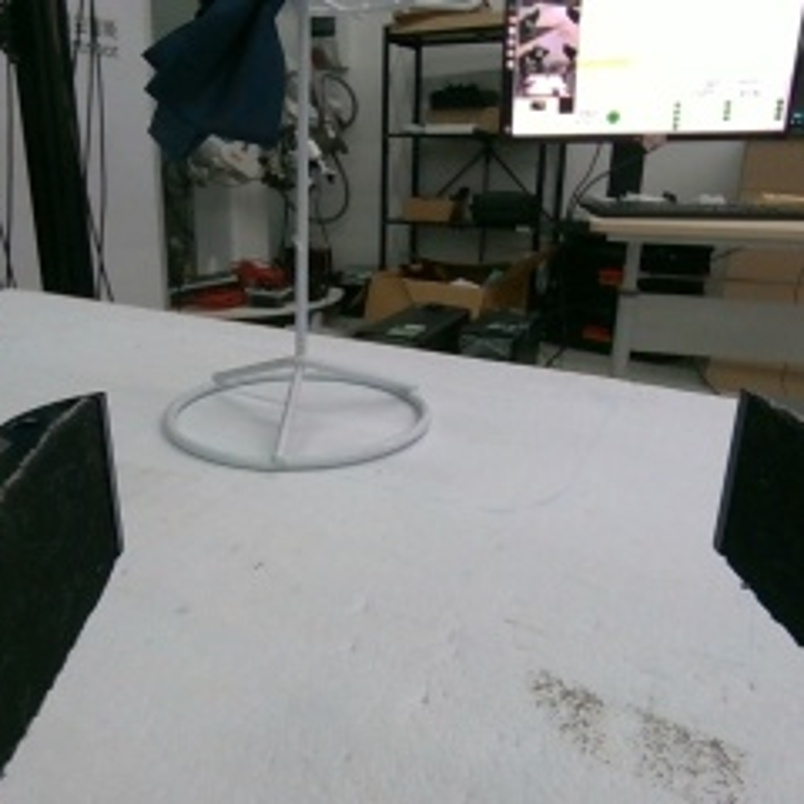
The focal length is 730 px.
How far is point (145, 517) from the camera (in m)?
0.279
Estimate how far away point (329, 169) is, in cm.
317.9
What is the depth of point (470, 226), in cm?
304.4
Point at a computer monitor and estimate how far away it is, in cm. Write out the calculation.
Location: (624, 68)
Edge pixels: (507, 70), (792, 70)
Size in pixels = 792 - 507 = 285 px
Actual size: about 57.8 cm
Distance = focal length * actual size / size in pixels = 730 * 57.8 / 285 = 148.0 cm
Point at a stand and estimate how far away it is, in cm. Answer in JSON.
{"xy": [296, 370], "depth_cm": 37.4}
